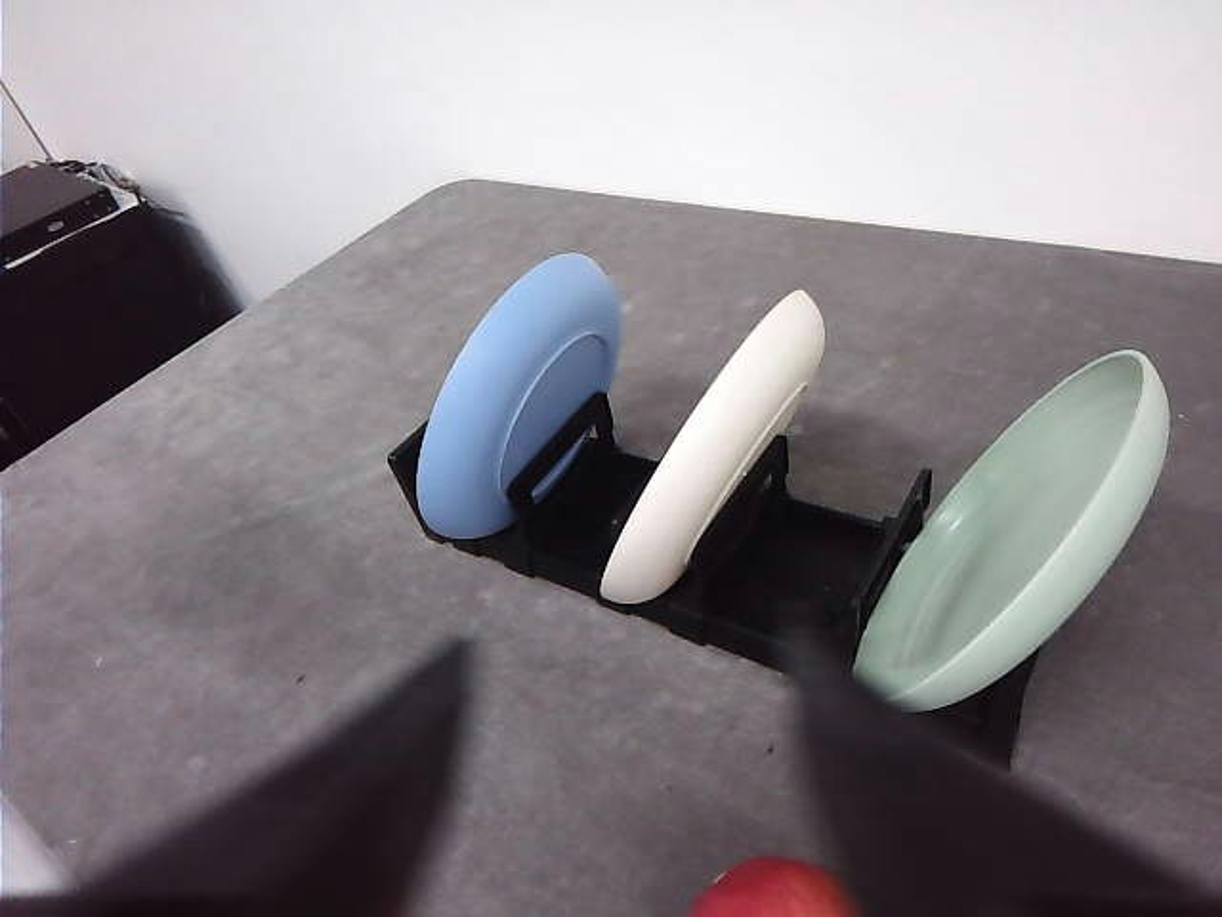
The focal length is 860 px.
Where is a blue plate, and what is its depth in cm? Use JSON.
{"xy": [541, 352], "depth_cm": 48.7}
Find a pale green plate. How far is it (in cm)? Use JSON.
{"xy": [1037, 520], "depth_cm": 43.2}
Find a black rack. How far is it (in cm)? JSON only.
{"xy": [783, 564], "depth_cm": 52.9}
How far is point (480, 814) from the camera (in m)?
0.45
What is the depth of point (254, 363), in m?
0.86
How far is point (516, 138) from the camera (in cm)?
100.3
